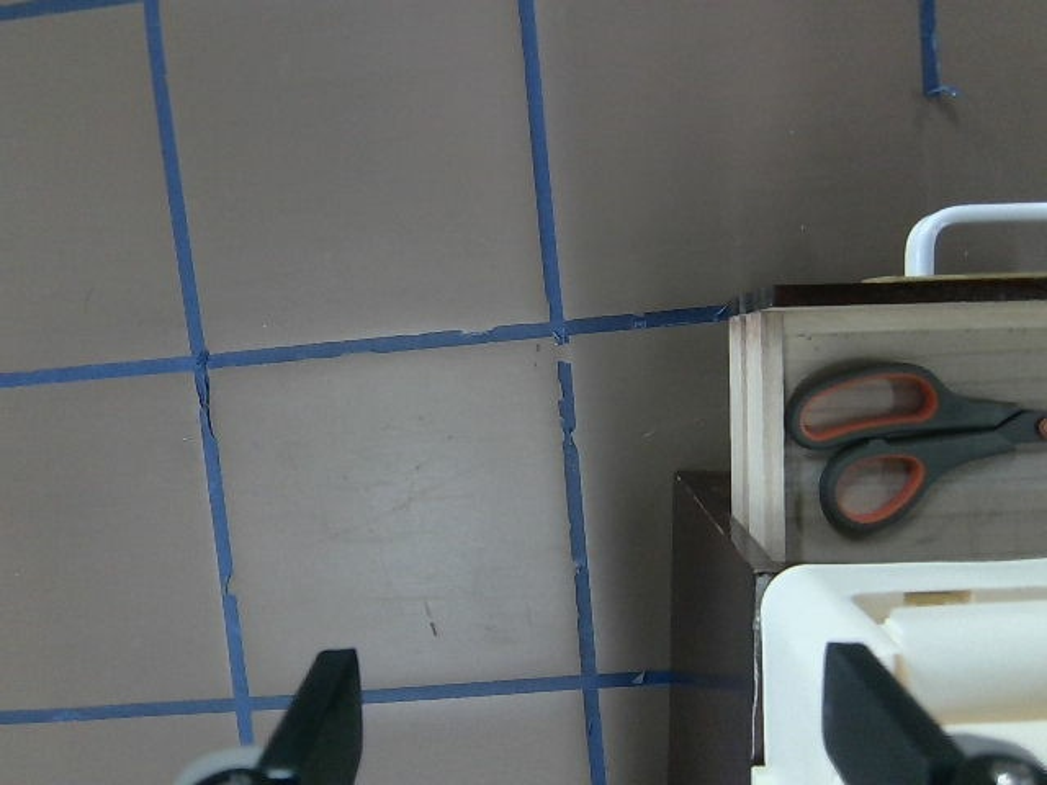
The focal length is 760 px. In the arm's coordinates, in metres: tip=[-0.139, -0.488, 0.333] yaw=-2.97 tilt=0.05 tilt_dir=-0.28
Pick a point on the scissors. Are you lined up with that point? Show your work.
Scissors: pixel (925, 429)
Spot straight below the gripper: (571, 438)
Offset right in the picture: about 0.166 m
Offset up in the picture: about 0.022 m
Picture right, in the arm's axes = (cos(yaw), sin(yaw)) = (cos(-2.97), sin(-2.97)) = (-0.985, -0.171)
Picture up, in the arm's axes = (-sin(yaw), cos(yaw)) = (0.171, -0.985)
Move = offset right * picture right + offset up * picture up = 0.166 * (-0.985, -0.171) + 0.022 * (0.171, -0.985) = (-0.160, -0.050) m
Goal = tip + move = (-0.139, -0.488) + (-0.160, -0.050) = (-0.299, -0.538) m
Length of the move = sqrt((-0.160)^2 + (-0.050)^2) = 0.168 m
Lined up (within 0.02 m)? 0.168 >= 0.02, so no
